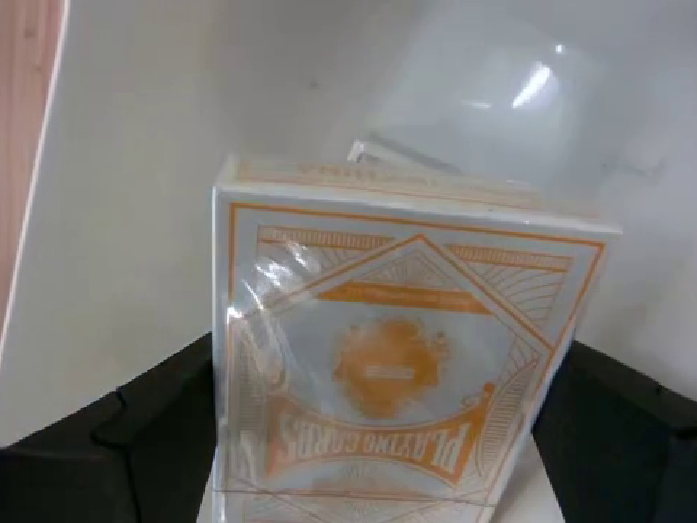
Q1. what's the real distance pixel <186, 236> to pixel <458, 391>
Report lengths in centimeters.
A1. I'd say 11.0cm.

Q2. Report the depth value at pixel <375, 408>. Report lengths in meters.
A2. Somewhere near 0.090m.

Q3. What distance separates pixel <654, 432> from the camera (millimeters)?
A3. Depth: 64mm.

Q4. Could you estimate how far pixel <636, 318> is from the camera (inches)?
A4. The camera is 6.1in from pixel <636, 318>.

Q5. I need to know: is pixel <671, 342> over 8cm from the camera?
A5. yes

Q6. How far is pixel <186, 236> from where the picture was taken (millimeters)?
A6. That's 160mm.

